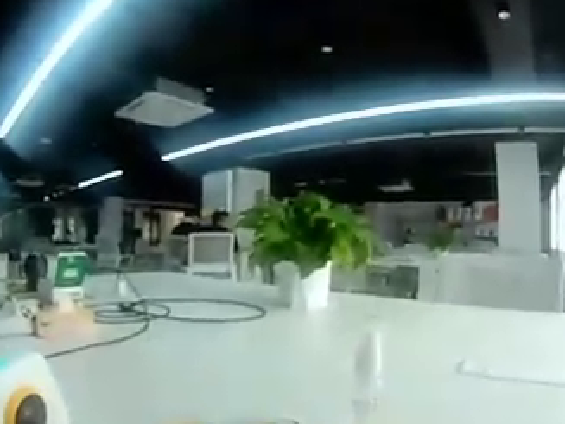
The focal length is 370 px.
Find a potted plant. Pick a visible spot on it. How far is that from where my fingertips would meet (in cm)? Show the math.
Where the fingertips would meet: at (297, 406), depth ≈ 12.8 cm
Potted plant: at (304, 234), depth ≈ 88.1 cm
Forward = object depth - fingertip depth = 88.1 - 12.8 = 75.3 cm
Right of the fingertips ≈ 8.0 cm
Down from the fingertips ≈ -10.7 cm
Total distance = sqrt(forward^2 + right^2 + down^2) = sqrt(75.3^2 + 8.0^2 + (-10.7)^2) = 76.5 cm
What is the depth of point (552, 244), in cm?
397.1
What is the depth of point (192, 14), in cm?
235.9
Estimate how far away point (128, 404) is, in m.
0.368
